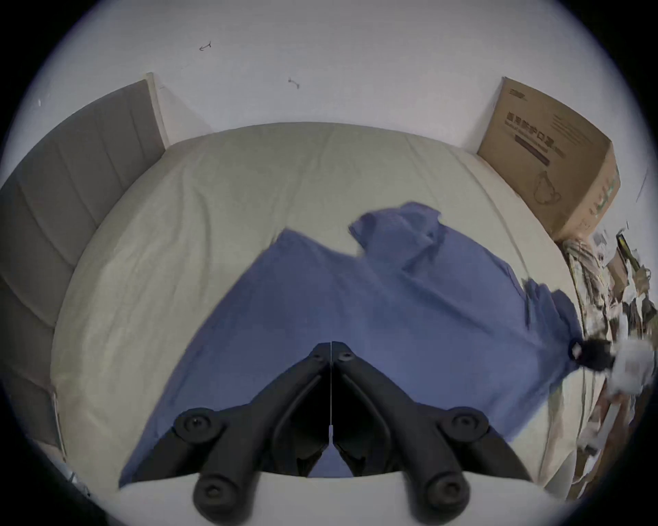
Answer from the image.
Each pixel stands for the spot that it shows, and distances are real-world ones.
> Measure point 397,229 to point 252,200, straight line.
9.5 inches
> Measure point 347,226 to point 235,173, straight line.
11.1 inches
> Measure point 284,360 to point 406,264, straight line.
7.4 inches
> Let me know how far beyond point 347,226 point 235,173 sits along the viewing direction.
3.2 inches
